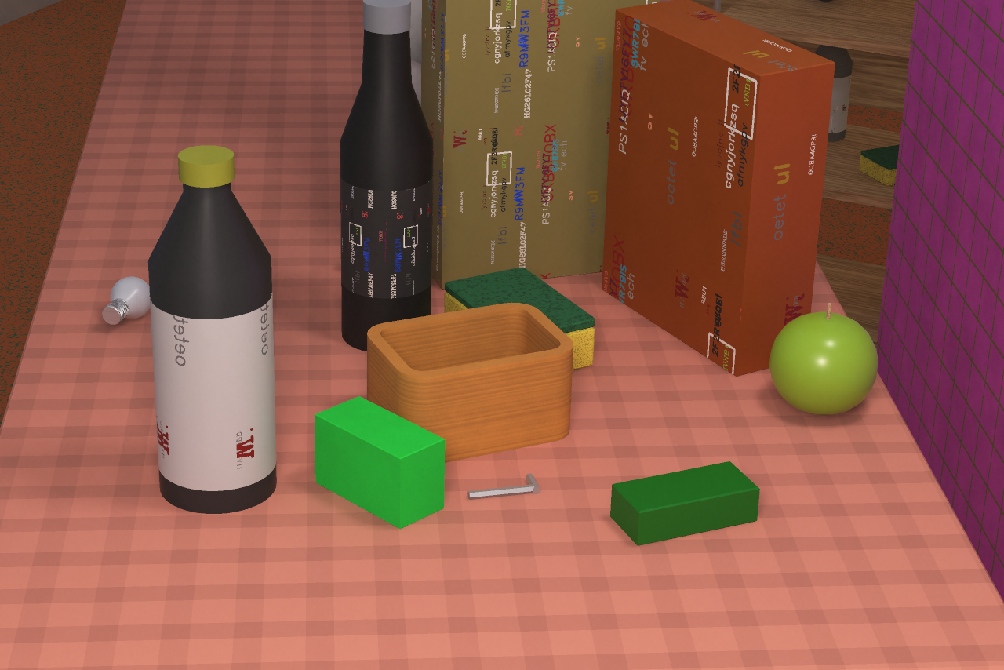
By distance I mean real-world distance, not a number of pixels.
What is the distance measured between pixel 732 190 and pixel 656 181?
8.4 cm

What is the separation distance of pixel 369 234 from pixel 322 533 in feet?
0.818

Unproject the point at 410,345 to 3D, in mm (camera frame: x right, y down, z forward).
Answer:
(-56, 7, 1279)

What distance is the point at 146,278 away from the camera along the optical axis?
4.827ft

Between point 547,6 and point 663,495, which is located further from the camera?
point 547,6

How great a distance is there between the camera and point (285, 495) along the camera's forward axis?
47.12 inches

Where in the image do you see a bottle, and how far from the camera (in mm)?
(212, 345), 1131 mm

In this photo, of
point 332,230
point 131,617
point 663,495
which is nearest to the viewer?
point 131,617

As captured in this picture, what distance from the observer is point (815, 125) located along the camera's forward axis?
1.303m

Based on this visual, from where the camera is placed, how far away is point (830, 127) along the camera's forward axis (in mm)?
3232

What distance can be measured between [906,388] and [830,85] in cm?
116.4

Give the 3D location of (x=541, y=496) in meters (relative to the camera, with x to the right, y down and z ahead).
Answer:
(0.023, 0.094, 1.204)

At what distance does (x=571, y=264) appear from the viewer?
4.887 feet

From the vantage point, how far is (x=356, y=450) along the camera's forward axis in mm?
1172

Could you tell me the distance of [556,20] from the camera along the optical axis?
4.613 ft

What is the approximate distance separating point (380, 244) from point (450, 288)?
70mm

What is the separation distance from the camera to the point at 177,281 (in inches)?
43.99

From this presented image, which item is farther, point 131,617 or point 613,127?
point 613,127
